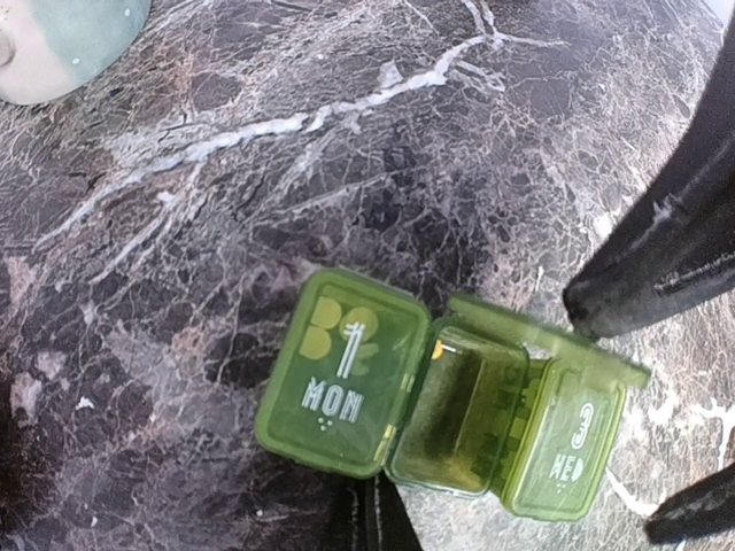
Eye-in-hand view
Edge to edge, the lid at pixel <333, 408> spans 0.028 m.
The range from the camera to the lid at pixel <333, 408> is 0.077 m.
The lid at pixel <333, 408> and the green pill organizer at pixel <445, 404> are 0.026 m apart.
